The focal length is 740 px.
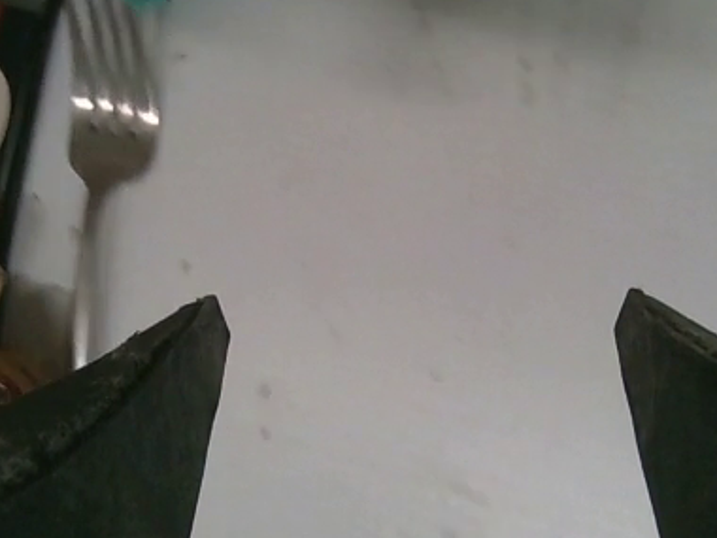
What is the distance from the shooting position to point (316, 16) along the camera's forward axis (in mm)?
199

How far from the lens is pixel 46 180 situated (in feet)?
0.731

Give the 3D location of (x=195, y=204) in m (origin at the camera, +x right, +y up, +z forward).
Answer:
(-0.048, 0.019, 0.220)

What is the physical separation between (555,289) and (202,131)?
111 millimetres

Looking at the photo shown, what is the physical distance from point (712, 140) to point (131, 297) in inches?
6.88

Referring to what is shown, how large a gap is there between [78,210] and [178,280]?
0.037 meters

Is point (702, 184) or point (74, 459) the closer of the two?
point (74, 459)

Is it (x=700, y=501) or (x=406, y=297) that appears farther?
(x=406, y=297)

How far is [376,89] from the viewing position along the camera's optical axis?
20.3cm

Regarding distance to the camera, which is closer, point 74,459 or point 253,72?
point 74,459

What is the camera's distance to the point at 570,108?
0.643 feet

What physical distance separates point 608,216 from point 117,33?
0.148m

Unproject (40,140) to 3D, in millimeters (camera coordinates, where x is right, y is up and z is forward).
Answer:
(-95, 38, 219)

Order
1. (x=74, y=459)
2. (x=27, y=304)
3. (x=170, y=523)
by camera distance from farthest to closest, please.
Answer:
(x=27, y=304)
(x=170, y=523)
(x=74, y=459)

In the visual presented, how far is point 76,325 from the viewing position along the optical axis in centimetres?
23.3

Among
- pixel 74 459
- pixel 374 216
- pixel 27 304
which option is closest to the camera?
pixel 74 459

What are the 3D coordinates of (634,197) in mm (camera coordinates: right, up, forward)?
(76, 20, 200)

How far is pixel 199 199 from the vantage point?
0.719ft

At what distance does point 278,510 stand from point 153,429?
15.2 centimetres

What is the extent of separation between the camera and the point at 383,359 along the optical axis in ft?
0.736

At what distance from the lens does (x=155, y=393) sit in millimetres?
104

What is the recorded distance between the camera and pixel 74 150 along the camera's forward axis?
21.6cm
